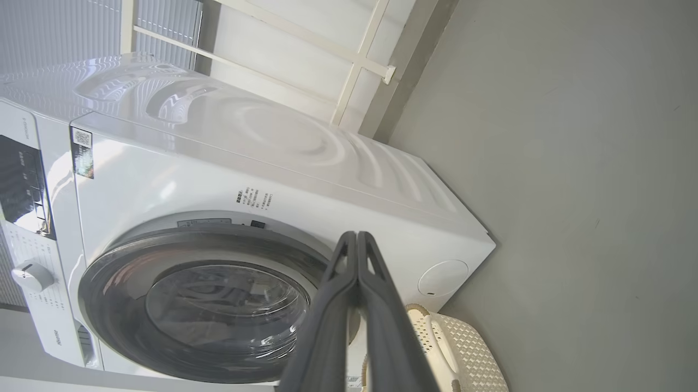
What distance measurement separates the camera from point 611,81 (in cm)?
39.8

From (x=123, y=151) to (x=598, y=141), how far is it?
2.192 ft

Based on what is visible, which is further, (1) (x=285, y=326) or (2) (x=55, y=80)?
(1) (x=285, y=326)

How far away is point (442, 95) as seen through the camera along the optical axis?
85.0 centimetres

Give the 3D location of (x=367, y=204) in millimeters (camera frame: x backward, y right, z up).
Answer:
(-421, 28, -15)

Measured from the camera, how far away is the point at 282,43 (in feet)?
3.30

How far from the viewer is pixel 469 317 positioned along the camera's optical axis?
0.54 metres

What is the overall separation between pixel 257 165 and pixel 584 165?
1.659 feet

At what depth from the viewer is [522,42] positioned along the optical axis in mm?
593

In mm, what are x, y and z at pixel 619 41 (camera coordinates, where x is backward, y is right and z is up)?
(-397, 428, 246)

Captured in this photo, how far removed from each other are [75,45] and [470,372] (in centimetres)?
150.9

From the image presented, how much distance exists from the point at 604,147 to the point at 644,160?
0.194 feet

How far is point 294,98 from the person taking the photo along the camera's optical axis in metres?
1.12

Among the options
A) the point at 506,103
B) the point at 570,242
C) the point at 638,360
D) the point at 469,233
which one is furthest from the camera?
the point at 506,103

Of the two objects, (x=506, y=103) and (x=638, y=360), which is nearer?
(x=638, y=360)

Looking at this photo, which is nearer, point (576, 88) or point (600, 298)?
point (600, 298)

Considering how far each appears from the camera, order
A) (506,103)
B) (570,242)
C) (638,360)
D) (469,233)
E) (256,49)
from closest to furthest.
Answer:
(638,360) < (570,242) < (469,233) < (506,103) < (256,49)

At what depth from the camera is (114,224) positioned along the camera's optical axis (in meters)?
0.36

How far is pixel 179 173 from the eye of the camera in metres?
0.34

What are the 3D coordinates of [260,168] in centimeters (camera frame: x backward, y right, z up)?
(-37.6, -12.7, 3.9)

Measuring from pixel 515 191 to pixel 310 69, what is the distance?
0.89 m

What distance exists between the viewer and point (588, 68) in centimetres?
43.8

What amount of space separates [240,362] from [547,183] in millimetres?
713
